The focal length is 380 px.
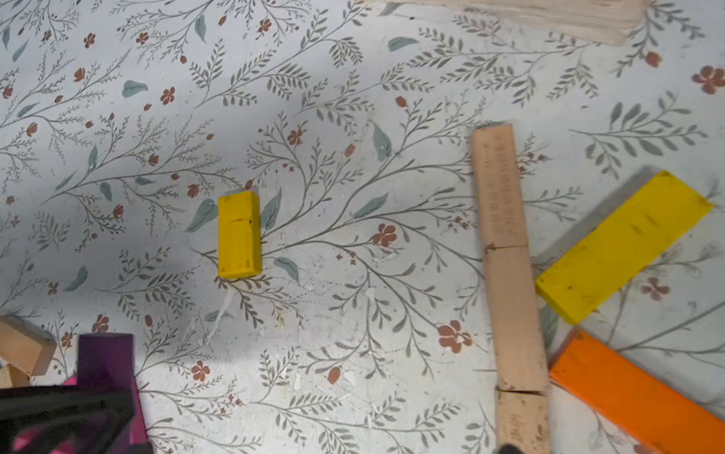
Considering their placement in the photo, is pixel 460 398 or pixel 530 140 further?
pixel 530 140

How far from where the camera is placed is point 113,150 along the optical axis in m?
0.347

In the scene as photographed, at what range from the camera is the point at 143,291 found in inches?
11.71

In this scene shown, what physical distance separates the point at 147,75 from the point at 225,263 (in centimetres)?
21.6

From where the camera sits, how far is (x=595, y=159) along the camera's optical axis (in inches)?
10.09

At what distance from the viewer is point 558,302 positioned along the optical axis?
224mm

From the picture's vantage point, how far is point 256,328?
0.270 m

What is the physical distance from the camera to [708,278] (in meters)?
0.227

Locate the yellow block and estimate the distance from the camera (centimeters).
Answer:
(625,244), 22.6 centimeters

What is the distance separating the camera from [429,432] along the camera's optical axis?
229 millimetres

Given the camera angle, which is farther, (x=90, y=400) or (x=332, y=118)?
(x=332, y=118)

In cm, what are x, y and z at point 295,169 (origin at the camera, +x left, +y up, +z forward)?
(5.4, 4.1, 30.0)

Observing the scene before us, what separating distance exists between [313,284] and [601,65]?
23.4 centimetres

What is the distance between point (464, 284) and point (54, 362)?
0.335 meters

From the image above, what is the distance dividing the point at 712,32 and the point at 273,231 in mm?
304

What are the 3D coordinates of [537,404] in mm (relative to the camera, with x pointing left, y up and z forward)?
(-93, -89, 212)

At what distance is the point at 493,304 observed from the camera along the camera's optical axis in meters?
0.230

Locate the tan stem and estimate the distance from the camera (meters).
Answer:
[508,293], 0.230 meters

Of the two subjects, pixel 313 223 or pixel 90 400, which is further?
pixel 313 223
